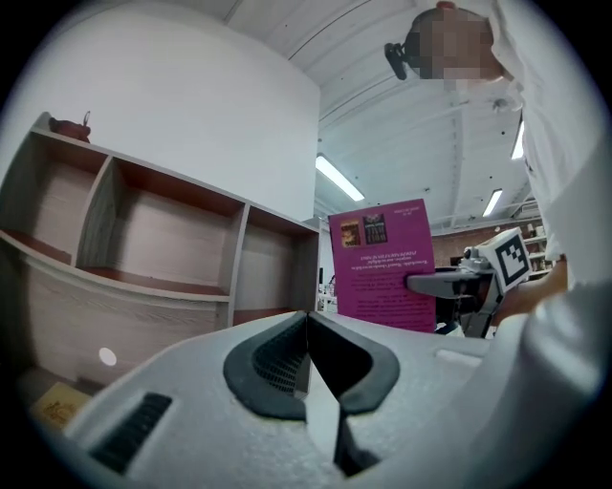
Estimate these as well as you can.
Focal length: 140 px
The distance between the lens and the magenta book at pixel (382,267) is 21.6 centimetres.
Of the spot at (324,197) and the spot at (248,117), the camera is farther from the spot at (324,197).
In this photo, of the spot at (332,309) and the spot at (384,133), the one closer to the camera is the spot at (384,133).
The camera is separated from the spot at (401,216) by 20.8 centimetres.
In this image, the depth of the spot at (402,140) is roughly 153.7 centimetres.
